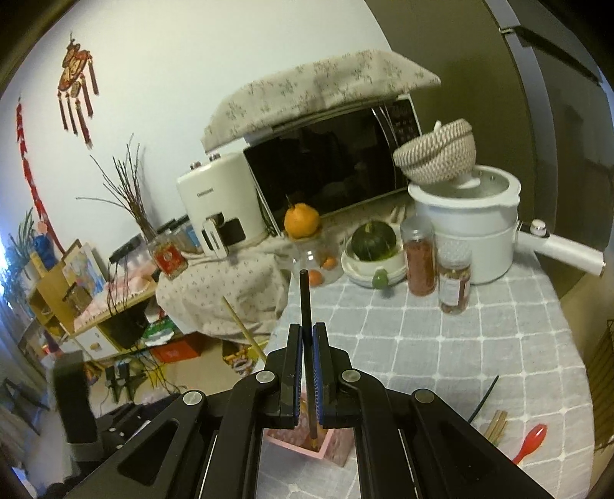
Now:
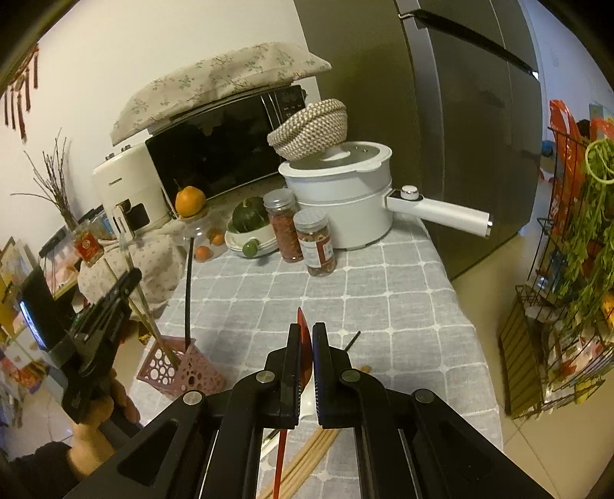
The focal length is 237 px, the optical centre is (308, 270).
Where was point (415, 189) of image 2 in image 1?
[543, 225]
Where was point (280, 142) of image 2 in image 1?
[411, 164]
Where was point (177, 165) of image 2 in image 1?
[282, 179]
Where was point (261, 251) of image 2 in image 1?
[389, 282]
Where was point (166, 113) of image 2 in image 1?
[268, 120]
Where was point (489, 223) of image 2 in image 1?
[604, 264]
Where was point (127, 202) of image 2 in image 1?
[219, 215]
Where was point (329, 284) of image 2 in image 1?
[464, 323]
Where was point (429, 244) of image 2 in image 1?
[547, 280]
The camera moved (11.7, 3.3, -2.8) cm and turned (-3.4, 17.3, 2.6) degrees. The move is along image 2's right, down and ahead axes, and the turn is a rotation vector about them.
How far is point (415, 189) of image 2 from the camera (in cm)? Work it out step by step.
Same point in image 1: (543, 225)
Lens distortion: too large to triangulate
Depth by eye ≈ 37.7 cm
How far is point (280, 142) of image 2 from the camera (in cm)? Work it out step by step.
Same point in image 1: (411, 164)
Lens distortion: too large to triangulate
Depth by eye ≈ 41.6 cm
